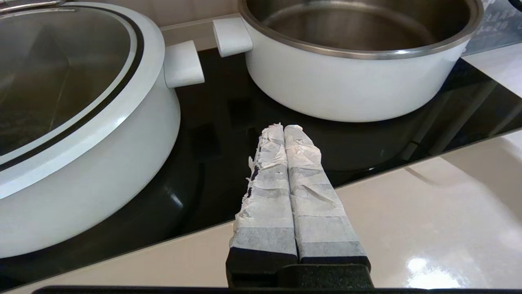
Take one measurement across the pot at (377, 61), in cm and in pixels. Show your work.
Physical span ≈ 27.7 cm
Edges: (246, 61), (456, 61)
Apparent span = 456 - 246 = 210 px
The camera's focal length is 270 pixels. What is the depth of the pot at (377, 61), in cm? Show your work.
Depth = focal length · physical span / apparent span = 270 · 27.7 / 210 = 35.6 cm
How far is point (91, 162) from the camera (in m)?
0.23
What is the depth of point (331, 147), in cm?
34.7
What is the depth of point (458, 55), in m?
0.33
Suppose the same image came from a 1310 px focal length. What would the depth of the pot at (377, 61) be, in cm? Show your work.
Depth = focal length · physical span / apparent span = 1310 · 27.7 / 210 = 172.8 cm
